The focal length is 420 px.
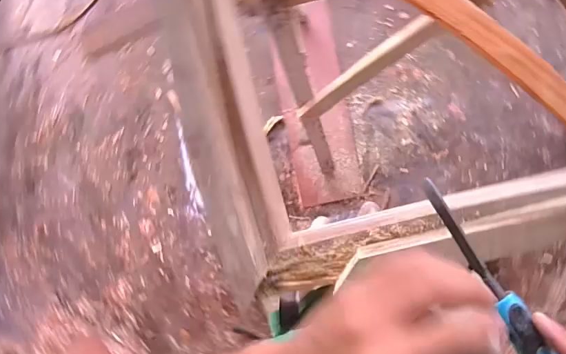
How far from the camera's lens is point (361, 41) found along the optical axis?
1310mm

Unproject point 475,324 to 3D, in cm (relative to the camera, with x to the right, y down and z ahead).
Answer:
(10.0, 7.5, 19.5)

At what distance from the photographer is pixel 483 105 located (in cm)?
122.5

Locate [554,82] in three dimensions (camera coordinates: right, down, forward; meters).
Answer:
(0.232, -0.096, 0.314)

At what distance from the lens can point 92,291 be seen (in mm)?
1510

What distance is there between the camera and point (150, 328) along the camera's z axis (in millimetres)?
1497

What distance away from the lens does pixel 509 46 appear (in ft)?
1.047

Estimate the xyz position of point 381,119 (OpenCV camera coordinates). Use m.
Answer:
(0.304, -0.188, 1.312)

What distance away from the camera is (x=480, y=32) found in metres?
0.322

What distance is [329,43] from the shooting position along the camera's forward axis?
1.305 m

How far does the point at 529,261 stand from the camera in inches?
49.35

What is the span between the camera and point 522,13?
1.218 metres
